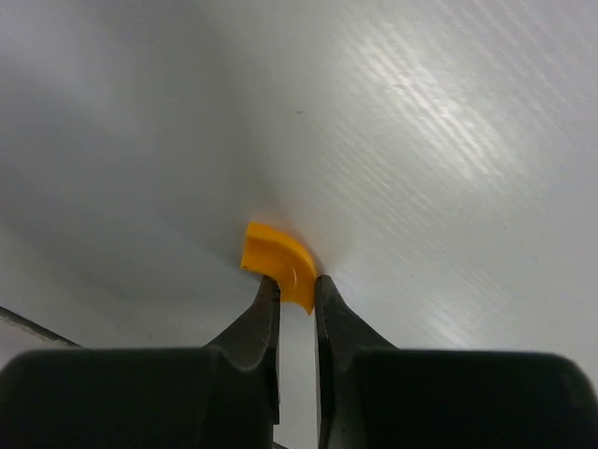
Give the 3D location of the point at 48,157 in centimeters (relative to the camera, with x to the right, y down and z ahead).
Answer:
(-8.8, -2.4, 12.5)

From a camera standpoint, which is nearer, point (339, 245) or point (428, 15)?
point (428, 15)

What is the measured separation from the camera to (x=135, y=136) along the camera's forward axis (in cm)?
12.2

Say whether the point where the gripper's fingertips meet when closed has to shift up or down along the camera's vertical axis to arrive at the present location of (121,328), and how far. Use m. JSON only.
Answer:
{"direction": "down", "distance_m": 0.021}

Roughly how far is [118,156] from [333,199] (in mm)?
76

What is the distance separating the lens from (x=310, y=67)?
0.113 metres

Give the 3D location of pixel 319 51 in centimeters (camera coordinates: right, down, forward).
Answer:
(0.5, -5.3, 11.1)

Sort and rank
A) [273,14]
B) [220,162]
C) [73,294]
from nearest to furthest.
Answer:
[273,14] < [220,162] < [73,294]

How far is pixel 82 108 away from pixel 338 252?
0.332ft

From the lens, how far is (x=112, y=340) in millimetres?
164

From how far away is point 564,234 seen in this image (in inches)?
5.57

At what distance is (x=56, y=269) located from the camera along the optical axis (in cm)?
14.6

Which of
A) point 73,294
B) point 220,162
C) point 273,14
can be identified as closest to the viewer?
point 273,14

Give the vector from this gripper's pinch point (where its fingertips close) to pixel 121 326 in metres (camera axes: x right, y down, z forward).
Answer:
(-0.078, 0.020, 0.011)

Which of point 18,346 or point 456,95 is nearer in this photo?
point 456,95

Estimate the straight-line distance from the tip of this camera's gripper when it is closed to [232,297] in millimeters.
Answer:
29

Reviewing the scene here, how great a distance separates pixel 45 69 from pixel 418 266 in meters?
0.145

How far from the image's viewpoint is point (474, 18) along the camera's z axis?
0.107 meters

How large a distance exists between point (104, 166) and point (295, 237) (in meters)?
0.072

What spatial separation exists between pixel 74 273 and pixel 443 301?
0.153 meters

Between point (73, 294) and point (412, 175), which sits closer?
point (412, 175)

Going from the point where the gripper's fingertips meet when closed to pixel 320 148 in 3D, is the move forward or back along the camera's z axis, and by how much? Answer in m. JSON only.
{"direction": "back", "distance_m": 0.024}

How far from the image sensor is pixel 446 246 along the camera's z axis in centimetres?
14.3

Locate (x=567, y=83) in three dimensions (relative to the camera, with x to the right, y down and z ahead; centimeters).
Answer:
(8.4, -4.6, 11.6)

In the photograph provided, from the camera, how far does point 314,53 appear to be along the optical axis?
0.111 metres

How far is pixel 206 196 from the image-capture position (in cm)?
13.2

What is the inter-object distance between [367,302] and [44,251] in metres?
0.131
